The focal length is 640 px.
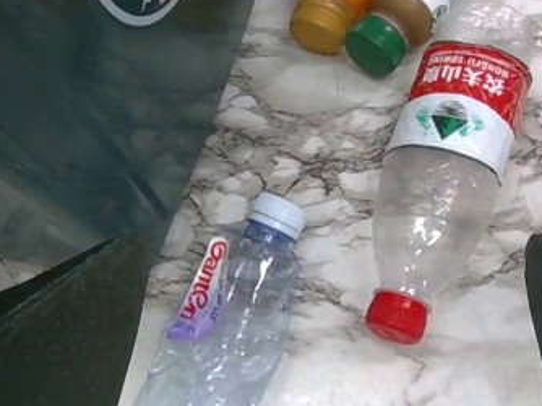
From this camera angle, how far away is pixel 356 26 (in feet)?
1.339

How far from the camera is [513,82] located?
365 mm

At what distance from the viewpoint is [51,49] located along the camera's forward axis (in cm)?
24.2

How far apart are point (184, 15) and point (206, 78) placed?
68 mm

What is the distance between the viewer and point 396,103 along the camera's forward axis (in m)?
0.427

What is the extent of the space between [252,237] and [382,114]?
134 millimetres

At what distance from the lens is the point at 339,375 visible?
0.359 metres

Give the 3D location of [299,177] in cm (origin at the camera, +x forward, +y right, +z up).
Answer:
(41.7, 1.9, 1.7)

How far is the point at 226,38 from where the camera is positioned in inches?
16.65

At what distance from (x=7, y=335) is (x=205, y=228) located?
314 millimetres

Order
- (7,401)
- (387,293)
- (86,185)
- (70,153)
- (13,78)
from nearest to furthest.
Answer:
(7,401) → (13,78) → (70,153) → (86,185) → (387,293)

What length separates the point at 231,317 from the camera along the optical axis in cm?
36.1

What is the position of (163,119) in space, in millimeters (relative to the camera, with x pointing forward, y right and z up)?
(350, -57, 45)

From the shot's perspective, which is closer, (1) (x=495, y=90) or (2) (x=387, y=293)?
(2) (x=387, y=293)

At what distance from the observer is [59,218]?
0.298 m

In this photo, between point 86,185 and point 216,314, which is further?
point 216,314

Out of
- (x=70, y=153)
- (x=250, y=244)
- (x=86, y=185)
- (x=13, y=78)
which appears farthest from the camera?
(x=250, y=244)

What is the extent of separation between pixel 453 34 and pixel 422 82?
71 millimetres

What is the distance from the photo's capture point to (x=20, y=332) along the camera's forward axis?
102 millimetres

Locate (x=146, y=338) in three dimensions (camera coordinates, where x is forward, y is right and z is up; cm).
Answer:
(39.0, -7.1, -7.9)

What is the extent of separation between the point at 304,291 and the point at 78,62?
0.623 feet

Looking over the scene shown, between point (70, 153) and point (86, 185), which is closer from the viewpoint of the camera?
point (70, 153)

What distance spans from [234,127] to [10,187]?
0.655ft
